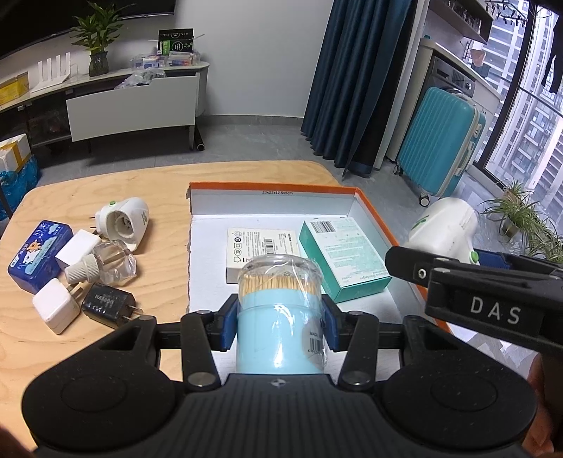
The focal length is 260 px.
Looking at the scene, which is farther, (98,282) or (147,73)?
(147,73)

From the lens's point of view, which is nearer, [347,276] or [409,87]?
[347,276]

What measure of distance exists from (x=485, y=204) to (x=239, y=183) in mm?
2102

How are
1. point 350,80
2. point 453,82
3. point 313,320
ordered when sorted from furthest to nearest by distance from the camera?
point 453,82 > point 350,80 > point 313,320

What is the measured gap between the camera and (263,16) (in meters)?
1.082

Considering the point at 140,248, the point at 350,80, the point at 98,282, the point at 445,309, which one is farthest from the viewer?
the point at 350,80

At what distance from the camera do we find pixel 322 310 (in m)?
0.127

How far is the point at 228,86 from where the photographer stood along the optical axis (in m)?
1.376

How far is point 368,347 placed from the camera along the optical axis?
76mm

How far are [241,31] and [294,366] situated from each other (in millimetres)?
1624

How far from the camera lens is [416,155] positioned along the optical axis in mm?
1280

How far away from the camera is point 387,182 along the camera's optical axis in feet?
4.521

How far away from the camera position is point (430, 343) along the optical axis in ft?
0.262

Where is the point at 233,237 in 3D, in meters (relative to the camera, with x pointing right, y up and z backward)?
(-0.048, 0.004, -0.269)

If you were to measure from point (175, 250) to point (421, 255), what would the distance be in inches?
9.72

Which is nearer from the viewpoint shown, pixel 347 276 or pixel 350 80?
pixel 347 276

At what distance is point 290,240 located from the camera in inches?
11.03

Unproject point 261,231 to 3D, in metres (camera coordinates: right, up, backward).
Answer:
(-0.020, 0.011, -0.283)

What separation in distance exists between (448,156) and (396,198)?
0.363m

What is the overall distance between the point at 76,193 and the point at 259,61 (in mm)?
1416

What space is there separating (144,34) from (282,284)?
61.55 inches

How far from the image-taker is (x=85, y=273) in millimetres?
198

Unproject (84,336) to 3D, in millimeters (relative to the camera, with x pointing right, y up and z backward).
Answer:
(-182, -89, -183)
